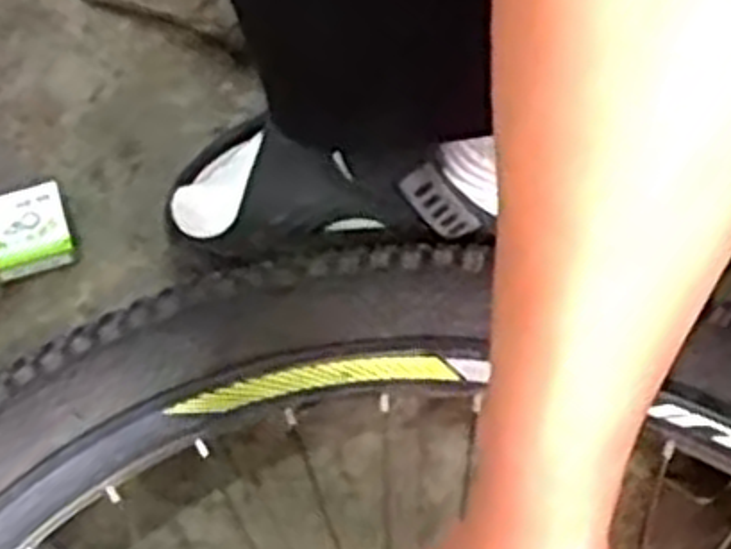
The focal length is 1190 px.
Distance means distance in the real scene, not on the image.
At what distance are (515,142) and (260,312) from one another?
0.25 m

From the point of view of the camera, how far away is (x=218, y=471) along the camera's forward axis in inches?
23.54

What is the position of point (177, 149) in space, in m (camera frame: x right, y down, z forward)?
(-0.111, -0.073, 0.700)

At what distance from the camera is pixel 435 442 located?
61.4cm

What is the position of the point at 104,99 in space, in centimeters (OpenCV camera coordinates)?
(-15.7, -10.5, 71.3)

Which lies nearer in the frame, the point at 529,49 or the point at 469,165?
the point at 529,49

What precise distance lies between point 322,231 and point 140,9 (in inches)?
9.34

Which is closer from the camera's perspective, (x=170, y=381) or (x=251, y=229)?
(x=170, y=381)

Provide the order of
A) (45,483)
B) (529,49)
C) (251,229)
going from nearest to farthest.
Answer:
(529,49) < (45,483) < (251,229)

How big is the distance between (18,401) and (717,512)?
34.1 centimetres

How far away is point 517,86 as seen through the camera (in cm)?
32.1

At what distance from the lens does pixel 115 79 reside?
72.0cm

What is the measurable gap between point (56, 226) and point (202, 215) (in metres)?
0.09

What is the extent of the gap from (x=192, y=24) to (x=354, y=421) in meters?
0.28

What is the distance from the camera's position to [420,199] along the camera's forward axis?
0.58m

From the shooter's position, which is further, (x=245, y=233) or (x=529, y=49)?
(x=245, y=233)

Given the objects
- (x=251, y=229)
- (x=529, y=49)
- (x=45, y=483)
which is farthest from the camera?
(x=251, y=229)

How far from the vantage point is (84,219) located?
674 mm

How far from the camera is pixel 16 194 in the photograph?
0.66 m

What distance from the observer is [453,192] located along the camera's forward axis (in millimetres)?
576

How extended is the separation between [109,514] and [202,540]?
4.8 centimetres

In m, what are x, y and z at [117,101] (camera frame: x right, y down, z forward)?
(-0.149, -0.104, 0.713)

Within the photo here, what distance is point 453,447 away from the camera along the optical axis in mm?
613
